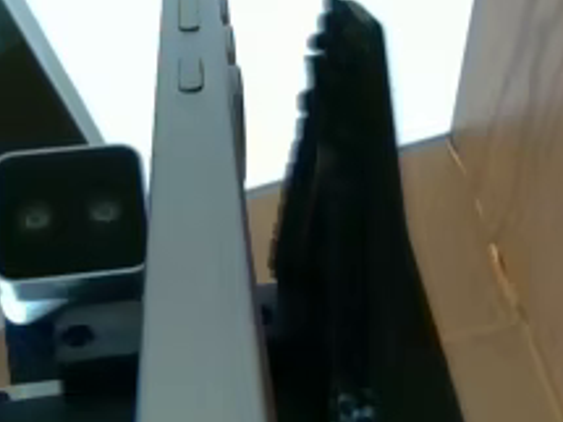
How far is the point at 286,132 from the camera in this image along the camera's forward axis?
860 mm

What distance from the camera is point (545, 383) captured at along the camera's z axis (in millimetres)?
863

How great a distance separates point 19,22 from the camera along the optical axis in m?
0.655

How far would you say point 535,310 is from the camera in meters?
0.826

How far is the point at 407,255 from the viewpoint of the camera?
13.1 centimetres

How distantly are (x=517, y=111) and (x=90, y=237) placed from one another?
0.556 m

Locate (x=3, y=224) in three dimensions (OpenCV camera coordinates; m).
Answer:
(-0.072, 0.003, 0.213)

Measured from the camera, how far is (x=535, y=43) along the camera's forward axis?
24.84 inches

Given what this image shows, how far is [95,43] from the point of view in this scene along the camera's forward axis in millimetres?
677

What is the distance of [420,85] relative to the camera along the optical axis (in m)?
0.845

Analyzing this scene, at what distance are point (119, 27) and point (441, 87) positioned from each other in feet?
1.135

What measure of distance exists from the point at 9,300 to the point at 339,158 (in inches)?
4.48

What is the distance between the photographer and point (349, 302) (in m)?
0.133

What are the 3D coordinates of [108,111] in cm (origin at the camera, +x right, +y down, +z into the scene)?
(-15.9, -9.1, 76.5)

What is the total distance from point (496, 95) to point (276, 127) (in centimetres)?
21.4

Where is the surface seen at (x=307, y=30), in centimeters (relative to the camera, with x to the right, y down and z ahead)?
(2.0, -15.2, 71.9)

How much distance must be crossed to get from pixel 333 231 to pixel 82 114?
668 millimetres
